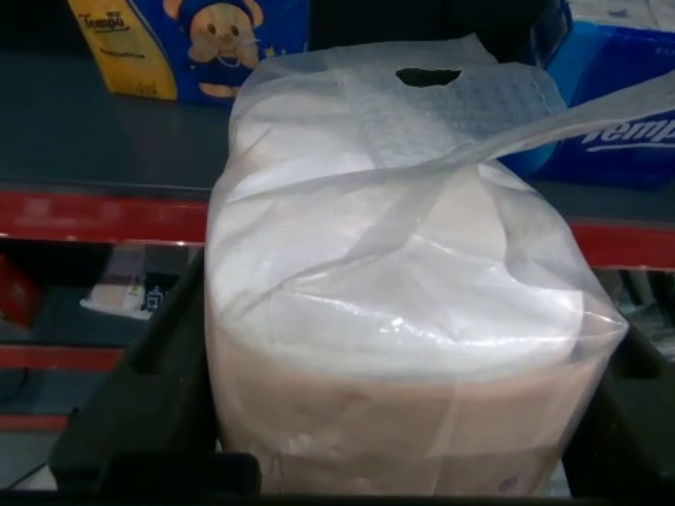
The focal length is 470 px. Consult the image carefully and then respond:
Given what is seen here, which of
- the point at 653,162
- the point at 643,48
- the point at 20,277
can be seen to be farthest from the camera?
the point at 20,277

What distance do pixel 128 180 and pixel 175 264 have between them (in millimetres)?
387

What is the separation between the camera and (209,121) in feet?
1.27

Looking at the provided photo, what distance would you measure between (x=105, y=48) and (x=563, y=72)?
31.8cm

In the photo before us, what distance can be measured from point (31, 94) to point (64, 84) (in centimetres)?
2.6

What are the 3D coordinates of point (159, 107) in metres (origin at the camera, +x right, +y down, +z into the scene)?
(-0.148, -0.122, 0.388)

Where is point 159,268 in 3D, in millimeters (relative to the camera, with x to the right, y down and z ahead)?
(-272, 25, 711)

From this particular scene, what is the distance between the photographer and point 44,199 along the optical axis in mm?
338

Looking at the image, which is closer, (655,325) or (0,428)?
(655,325)

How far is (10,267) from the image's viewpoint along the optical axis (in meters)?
0.65

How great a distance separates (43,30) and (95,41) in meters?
0.12

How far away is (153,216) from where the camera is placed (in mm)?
351

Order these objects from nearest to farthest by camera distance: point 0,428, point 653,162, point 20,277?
1. point 653,162
2. point 20,277
3. point 0,428

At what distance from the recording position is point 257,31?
1.052 ft

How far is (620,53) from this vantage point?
26.6cm

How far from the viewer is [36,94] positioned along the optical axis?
1.255ft

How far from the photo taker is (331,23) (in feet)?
1.09

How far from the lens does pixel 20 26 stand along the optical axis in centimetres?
41.2

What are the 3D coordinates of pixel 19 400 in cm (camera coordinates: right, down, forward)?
(-69.2, 32.1, 100.6)

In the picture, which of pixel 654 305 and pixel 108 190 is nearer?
pixel 108 190

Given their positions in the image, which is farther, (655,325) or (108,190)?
(655,325)

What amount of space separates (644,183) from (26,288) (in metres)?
0.79

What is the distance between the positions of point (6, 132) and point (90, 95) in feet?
0.23
